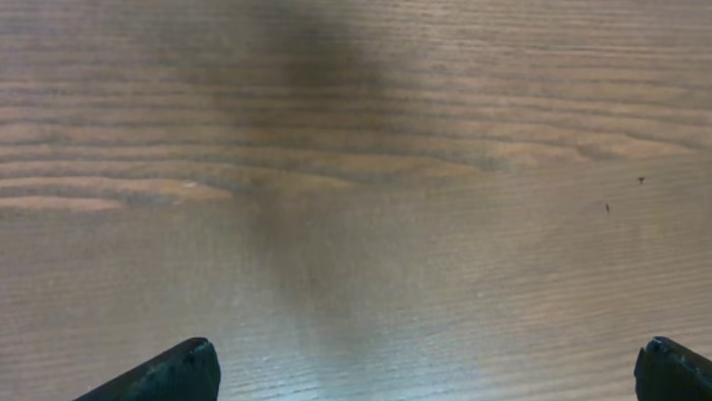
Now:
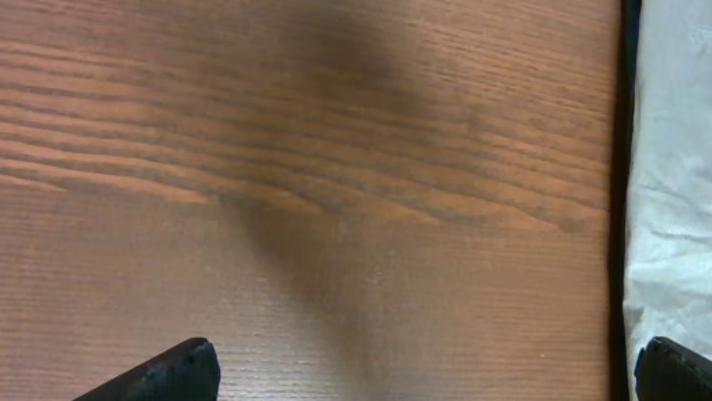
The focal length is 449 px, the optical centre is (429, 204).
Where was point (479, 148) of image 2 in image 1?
[384, 104]
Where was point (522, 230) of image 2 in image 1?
[441, 177]
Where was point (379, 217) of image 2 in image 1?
[291, 190]
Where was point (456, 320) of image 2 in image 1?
[386, 276]
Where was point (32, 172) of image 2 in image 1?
out of view
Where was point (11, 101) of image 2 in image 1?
out of view
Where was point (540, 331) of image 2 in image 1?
[474, 272]
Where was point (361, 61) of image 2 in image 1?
[248, 40]
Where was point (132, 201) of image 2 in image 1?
[39, 219]
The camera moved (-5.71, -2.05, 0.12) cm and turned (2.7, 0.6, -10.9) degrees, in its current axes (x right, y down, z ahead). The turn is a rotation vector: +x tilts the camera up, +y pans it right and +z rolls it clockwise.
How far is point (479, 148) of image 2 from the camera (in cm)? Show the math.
Same point in image 1: (384, 104)
Lens distortion: small
Without the rotation = (384, 104) rotated by (-2.7, -0.6, 10.9) degrees = (397, 119)
Parallax in x = 397 - 479 = -82 px
Pixels from centre = 397 - 429 = -32 px
Depth = (focal length * move right - pixels from centre * move ahead) / parallax = (449 * (-5.71) - (-32) * 0.12) / (-82) = (-2563.79 - (-3.84)) / (-82) = -2559.95 / (-82) = 31.2 cm
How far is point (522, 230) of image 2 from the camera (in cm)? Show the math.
Same point in image 1: (441, 177)
Lens distortion: small
Without the rotation = (441, 177) rotated by (-2.7, -0.6, 10.9) degrees = (439, 200)
Parallax in x = 439 - 522 = -83 px
Pixels from centre = 439 - 429 = 10 px
Depth = (focal length * move right - pixels from centre * move ahead) / parallax = (449 * (-5.71) - 10 * 0.12) / (-83) = (-2563.79 - 1.2) / (-83) = -2564.99 / (-83) = 30.9 cm
